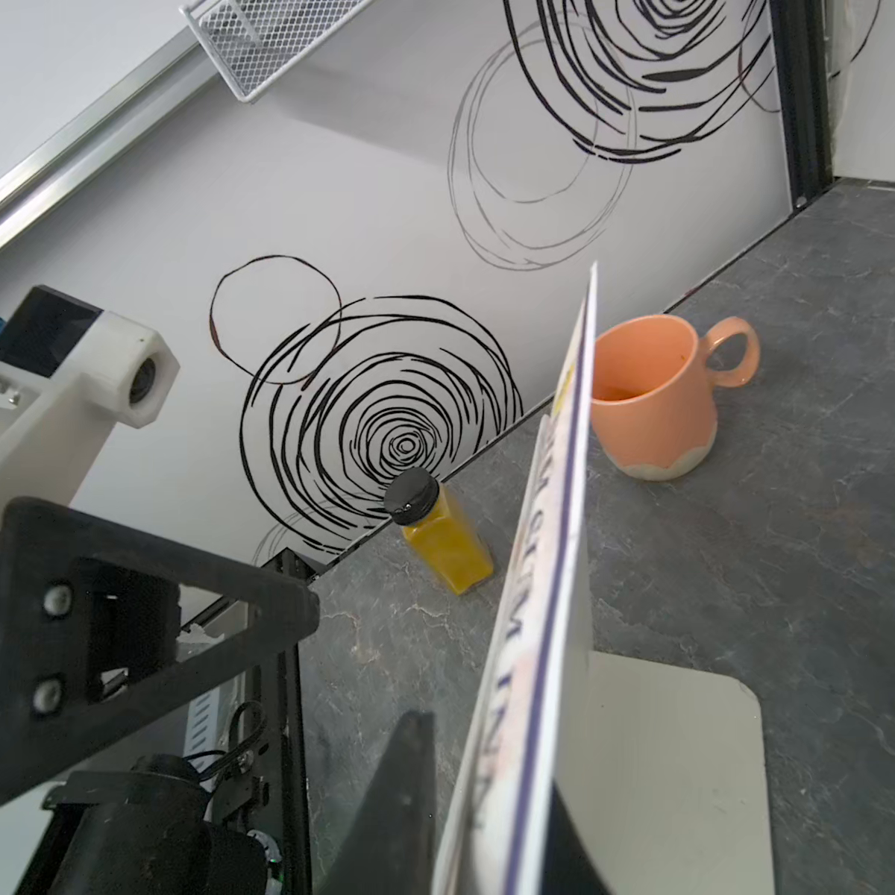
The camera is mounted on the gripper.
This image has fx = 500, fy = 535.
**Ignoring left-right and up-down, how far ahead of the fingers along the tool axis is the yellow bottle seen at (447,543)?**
10 inches.

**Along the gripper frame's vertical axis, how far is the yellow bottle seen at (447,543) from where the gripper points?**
6 inches down.

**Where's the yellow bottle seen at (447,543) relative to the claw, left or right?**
Left.

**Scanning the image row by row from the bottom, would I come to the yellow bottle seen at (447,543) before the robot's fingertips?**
No.

